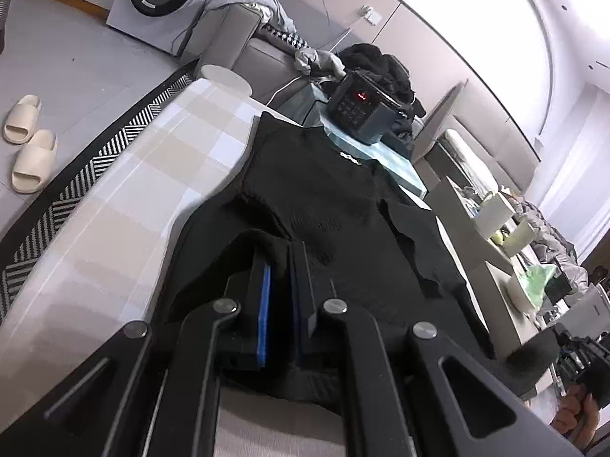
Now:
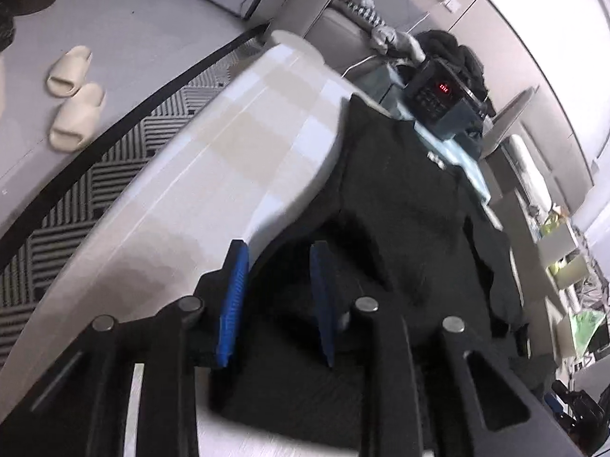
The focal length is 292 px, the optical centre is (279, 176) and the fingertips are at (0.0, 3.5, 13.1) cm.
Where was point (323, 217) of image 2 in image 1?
[230, 197]
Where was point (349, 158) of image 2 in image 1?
[255, 159]
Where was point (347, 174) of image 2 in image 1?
[252, 169]
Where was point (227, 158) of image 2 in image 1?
[161, 166]
